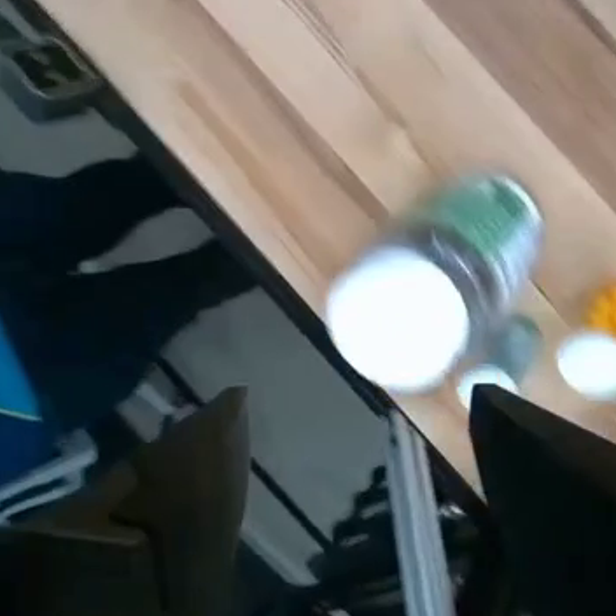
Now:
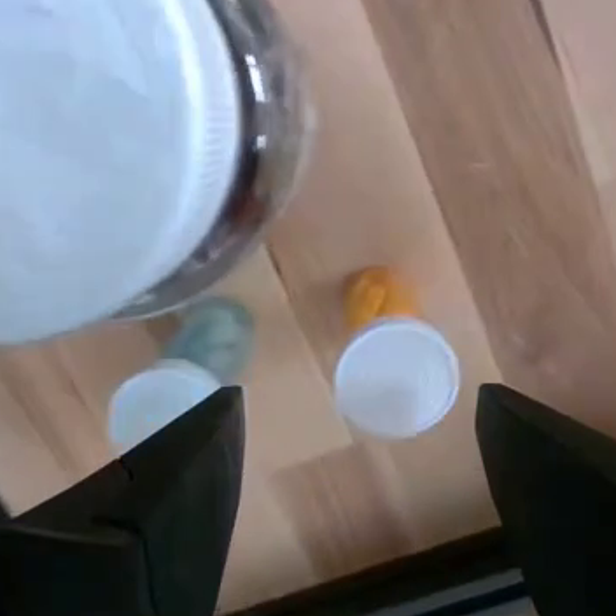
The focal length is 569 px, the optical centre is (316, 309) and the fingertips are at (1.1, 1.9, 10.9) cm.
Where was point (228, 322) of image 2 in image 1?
[520, 331]
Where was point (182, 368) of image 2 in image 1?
[488, 367]
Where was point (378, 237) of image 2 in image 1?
[603, 267]
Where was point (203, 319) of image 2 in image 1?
[506, 331]
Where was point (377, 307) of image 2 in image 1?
[606, 312]
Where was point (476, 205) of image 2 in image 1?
out of view
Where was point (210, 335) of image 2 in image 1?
[510, 341]
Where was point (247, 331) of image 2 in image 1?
[535, 333]
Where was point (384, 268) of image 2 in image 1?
[611, 286]
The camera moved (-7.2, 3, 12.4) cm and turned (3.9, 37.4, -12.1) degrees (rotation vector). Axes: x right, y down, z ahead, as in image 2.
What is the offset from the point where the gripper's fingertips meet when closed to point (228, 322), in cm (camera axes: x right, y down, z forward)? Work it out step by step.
In image 1: (520, 331)
Lens distortion: small
Corrected for the turn = (520, 331) rotated by (-3.9, -37.4, 12.1) degrees = (124, 373)
Disparity in x = 124 - 228 = -104 px
Pixels from centre = 124 - 316 = -192 px
Depth = (focal length * move right - pixels from centre * move ahead) / disparity = (569 * (-7.2) - (-192) * 12.4) / (-104) = (-4096.8 - (-2380.8)) / (-104) = -1716 / (-104) = 16.5 cm
Right of the camera = (x - centre x) * depth / focal length = (228 - 316) * 16.5 / 569 = -2.6 cm
Down from the camera = (y - centre y) * depth / focal length = (322 - 309) * 16.5 / 569 = 0.4 cm
From the fingertips = (right, down, depth) - fingertips = (-2.6, 0.4, 16.5) - (1.1, 1.9, 10.9) = (-3.7, -1.5, 5.6) cm
Would the fingertips close on that exact spot? no
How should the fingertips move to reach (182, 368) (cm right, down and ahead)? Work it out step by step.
In image 1: (488, 367)
Lens distortion: small
Corrected for the turn = (488, 367) rotated by (-3.9, -37.4, 12.1) degrees = (83, 405)
Disparity in x = 83 - 182 = -99 px
Pixels from centre = 83 - 316 = -233 px
Depth = (focal length * move right - pixels from centre * move ahead) / disparity = (569 * (-7.2) - (-233) * 12.4) / (-99) = (-4096.8 - (-2889.2)) / (-99) = -1207.6 / (-99) = 12.2 cm
Right of the camera = (x - centre x) * depth / focal length = (182 - 316) * 12.2 / 569 = -2.9 cm
Down from the camera = (y - centre y) * depth / focal length = (368 - 309) * 12.2 / 569 = 1.3 cm
From the fingertips = (right, down, depth) - fingertips = (-2.9, 1.3, 12.2) - (1.1, 1.9, 10.9) = (-4.0, -0.6, 1.3) cm
Would the fingertips close on that exact spot? maybe
